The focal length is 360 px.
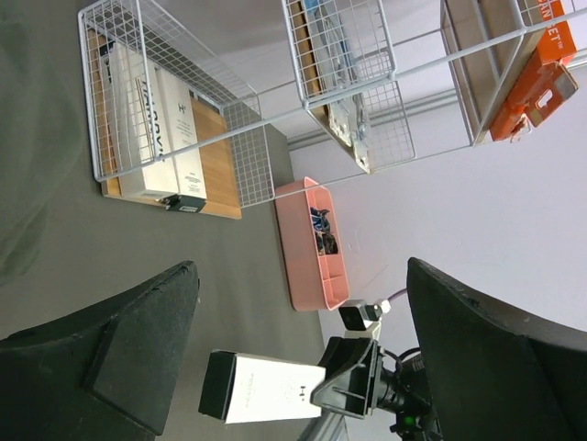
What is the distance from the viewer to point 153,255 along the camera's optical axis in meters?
0.430

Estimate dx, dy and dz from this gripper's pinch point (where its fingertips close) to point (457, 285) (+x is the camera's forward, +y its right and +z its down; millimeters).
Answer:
(-40, 48, 0)

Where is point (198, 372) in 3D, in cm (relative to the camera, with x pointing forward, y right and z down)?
(46.0, -12.9, 19.5)

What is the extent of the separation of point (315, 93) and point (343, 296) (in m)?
0.719

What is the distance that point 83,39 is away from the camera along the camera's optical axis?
38.7 cm

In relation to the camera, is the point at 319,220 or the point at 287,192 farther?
the point at 319,220

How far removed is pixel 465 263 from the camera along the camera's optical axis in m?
0.890

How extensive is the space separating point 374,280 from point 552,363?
3.049 feet

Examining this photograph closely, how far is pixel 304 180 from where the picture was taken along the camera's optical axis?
2.666 ft

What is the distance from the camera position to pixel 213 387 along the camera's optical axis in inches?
12.61

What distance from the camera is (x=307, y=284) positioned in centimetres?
78.9

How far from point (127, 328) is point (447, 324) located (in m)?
0.088

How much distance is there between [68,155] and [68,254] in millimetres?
121

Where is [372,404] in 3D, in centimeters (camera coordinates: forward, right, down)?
(45.6, 9.6, 23.5)

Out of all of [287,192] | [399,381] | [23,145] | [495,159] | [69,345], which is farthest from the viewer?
[495,159]

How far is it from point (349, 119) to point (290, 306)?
509 mm

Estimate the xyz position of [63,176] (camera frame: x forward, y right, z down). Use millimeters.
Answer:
(243, -161, -30)

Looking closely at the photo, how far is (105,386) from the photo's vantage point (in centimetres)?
8.1

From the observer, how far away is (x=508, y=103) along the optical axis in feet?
1.179

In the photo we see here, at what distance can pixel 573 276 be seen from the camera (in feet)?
2.638

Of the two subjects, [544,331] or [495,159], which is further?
[495,159]

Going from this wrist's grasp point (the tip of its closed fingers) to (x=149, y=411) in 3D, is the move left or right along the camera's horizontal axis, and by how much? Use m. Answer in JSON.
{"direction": "left", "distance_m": 0.044}

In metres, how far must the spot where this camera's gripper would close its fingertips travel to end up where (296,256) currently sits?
0.656

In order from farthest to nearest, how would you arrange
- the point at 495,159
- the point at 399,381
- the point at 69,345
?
the point at 495,159
the point at 399,381
the point at 69,345

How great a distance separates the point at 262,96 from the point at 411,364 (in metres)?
0.597

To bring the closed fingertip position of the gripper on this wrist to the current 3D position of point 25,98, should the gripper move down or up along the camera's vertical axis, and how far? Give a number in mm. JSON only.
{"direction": "up", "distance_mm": 98}

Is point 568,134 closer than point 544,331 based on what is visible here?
No
